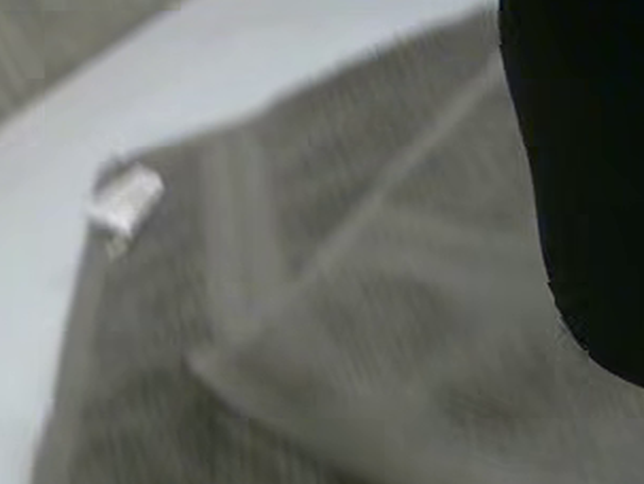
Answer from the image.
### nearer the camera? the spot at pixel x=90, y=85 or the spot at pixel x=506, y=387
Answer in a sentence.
Measured from the camera, the closer of the spot at pixel x=90, y=85 and the spot at pixel x=506, y=387 is the spot at pixel x=506, y=387.

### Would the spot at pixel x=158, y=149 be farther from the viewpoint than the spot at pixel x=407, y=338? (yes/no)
yes

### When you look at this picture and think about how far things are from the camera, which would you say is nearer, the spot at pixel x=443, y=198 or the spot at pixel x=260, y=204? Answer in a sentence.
Of the spot at pixel x=443, y=198 and the spot at pixel x=260, y=204, nearest the camera position is the spot at pixel x=443, y=198.

